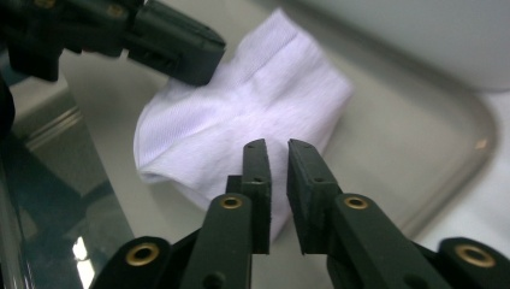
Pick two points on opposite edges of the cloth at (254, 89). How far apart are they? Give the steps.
Actual size ≈ 8.6 cm
Edge pixels: (195, 203), (291, 20)
Size in pixels = sqrt((291 - 195)^2 + (203 - 20)^2) = 207 px
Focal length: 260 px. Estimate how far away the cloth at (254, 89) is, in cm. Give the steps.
Distance = focal length * actual size / size in pixels = 260 * 8.6 / 207 = 10.8 cm
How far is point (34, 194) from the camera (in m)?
0.152
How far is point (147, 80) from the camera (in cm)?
18.5
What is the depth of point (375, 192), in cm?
12.0
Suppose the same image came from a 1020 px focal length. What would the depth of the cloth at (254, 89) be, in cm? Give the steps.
Distance = focal length * actual size / size in pixels = 1020 * 8.6 / 207 = 42.4 cm
